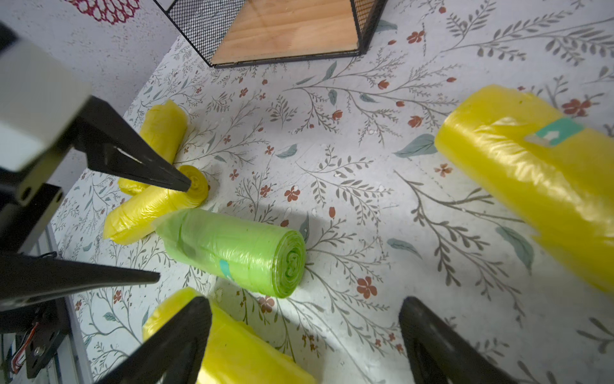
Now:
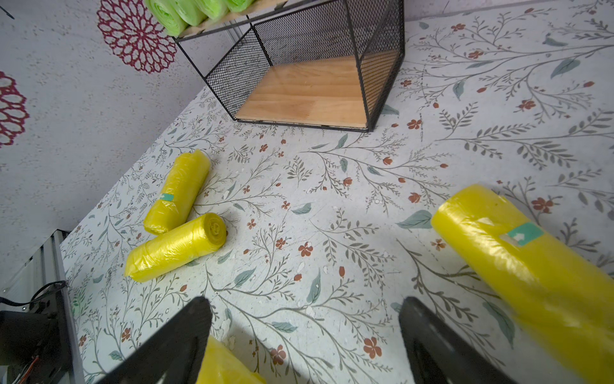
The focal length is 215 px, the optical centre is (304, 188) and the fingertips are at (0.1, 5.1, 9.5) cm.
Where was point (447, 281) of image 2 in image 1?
[453, 209]
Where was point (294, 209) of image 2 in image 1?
[278, 153]
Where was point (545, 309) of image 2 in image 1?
[581, 219]
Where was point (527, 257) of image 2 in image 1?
[562, 159]
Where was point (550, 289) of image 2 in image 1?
[591, 193]
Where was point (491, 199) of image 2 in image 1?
[514, 96]
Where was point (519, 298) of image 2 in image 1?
[546, 211]
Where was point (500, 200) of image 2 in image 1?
[525, 96]
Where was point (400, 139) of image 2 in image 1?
[398, 57]
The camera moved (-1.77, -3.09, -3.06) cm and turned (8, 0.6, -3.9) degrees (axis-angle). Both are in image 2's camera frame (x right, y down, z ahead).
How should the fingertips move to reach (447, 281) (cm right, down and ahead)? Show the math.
Same point in image 1: (453, 209)
Lens distortion: small, but non-square pixels can throw off triangulation
Depth ≈ 18.2 cm
Right of the camera ≈ 12.2 cm
Down from the camera ≈ 7.4 cm
Offset = (right, down, depth) - fingertips = (12.2, 7.4, 18.2) - (0.1, 5.1, 9.5) = (12.1, 2.3, 8.7) cm
If I closed now, would that point be between the fingertips? no
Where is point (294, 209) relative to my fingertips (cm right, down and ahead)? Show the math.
Same point in image 1: (278, 153)
Lens distortion: small, but non-square pixels can throw off triangulation
Depth ≈ 28.4 cm
Right of the camera = (x - centre x) × depth / focal length = (294 - 304) × 28.4 / 215 = -1.3 cm
Down from the camera = (y - centre y) × depth / focal length = (209 - 188) × 28.4 / 215 = 2.8 cm
Offset = (right, down, depth) - fingertips = (-1.3, 2.8, 28.4) - (0.1, 5.1, 9.5) = (-1.4, -2.3, 18.9) cm
If I closed now, would that point be between the fingertips? no
